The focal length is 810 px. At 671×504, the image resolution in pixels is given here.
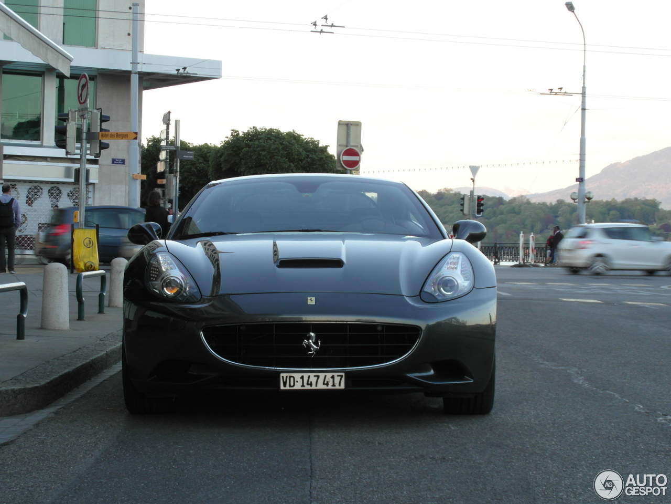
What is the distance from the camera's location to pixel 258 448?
370 cm

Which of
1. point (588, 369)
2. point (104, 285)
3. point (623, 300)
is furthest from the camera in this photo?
point (623, 300)

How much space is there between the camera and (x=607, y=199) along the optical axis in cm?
5350

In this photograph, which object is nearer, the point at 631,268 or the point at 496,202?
the point at 631,268

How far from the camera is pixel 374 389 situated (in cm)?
398

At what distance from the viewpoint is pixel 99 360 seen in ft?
19.7

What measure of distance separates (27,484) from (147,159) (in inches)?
2766

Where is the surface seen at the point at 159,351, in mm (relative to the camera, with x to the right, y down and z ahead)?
(-863, 486, 3979)

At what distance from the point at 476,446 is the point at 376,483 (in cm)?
76

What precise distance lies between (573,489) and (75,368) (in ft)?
11.3

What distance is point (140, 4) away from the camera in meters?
34.7

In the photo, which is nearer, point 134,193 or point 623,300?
point 623,300

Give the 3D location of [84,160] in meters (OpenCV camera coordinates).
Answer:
(-4.05, -1.47, 13.12)

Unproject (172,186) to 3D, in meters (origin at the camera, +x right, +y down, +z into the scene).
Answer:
(-5.14, -2.08, 25.69)

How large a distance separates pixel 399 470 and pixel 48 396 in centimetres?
244

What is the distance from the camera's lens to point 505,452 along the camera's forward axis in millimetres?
3682

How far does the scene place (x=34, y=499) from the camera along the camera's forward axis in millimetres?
3008

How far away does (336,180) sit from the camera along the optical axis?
5.51 m

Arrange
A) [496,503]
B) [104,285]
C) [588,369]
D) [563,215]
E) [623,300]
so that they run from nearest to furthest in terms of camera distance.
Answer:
[496,503] < [588,369] < [104,285] < [623,300] < [563,215]

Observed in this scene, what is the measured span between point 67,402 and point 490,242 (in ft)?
121

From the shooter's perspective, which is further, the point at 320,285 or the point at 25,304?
the point at 25,304

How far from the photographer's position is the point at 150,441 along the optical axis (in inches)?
151

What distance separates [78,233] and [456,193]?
30373 mm
